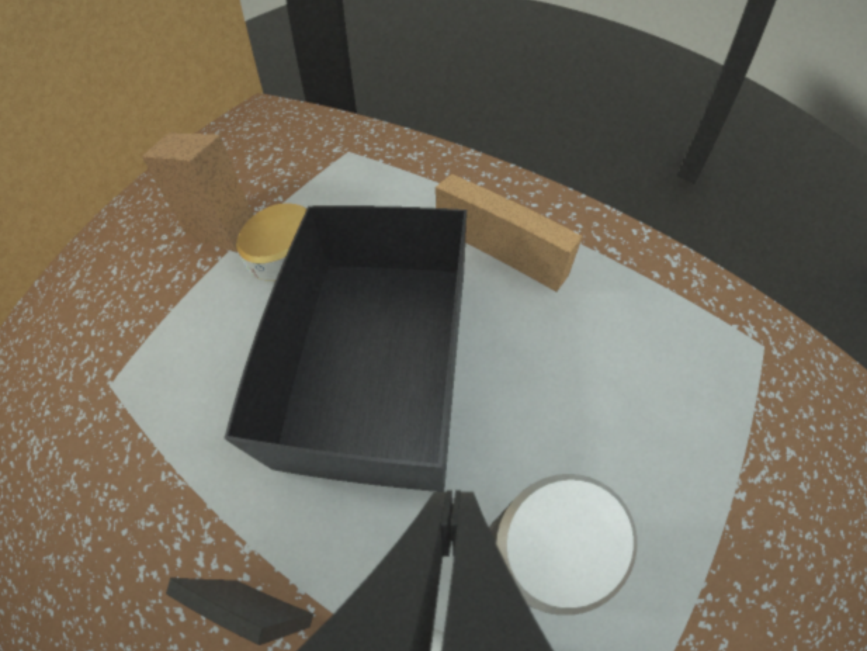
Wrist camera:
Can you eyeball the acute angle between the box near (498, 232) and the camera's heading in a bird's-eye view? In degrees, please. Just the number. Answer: 49
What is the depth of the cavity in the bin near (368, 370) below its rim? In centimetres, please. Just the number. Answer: 8
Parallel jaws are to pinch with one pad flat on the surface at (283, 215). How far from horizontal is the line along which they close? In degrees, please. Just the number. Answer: 90
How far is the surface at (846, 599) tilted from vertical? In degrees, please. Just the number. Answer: 90
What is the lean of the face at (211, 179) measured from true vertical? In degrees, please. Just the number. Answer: 0
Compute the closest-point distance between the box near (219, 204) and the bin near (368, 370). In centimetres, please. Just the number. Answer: 12
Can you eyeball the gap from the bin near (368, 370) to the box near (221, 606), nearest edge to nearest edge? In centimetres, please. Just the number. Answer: 9
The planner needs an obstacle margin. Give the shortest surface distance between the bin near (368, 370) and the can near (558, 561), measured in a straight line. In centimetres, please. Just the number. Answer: 4
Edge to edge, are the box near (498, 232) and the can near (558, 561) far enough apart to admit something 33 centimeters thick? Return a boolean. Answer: False
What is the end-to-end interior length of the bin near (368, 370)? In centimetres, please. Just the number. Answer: 20
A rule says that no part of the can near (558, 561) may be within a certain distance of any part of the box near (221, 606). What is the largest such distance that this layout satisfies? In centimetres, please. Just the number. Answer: 13
